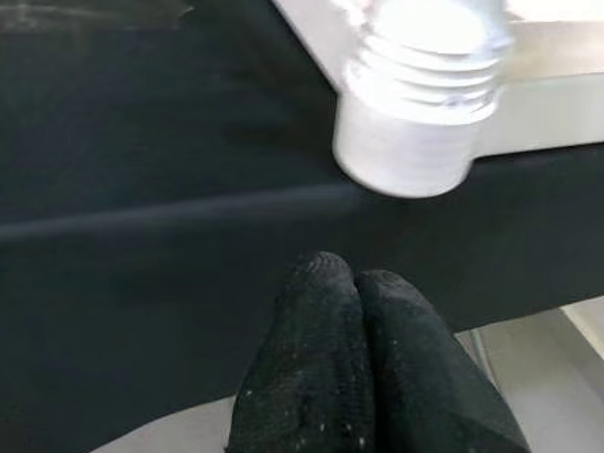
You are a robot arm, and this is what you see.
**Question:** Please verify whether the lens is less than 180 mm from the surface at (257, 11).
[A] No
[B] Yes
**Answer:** A

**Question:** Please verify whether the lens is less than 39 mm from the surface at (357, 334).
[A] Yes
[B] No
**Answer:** B

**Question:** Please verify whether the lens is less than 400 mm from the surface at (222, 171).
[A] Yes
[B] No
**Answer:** A

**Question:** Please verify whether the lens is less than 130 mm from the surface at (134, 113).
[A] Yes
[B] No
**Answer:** B

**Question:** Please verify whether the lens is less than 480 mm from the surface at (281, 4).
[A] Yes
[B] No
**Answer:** A

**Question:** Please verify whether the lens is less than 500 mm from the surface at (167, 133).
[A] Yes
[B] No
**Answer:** A

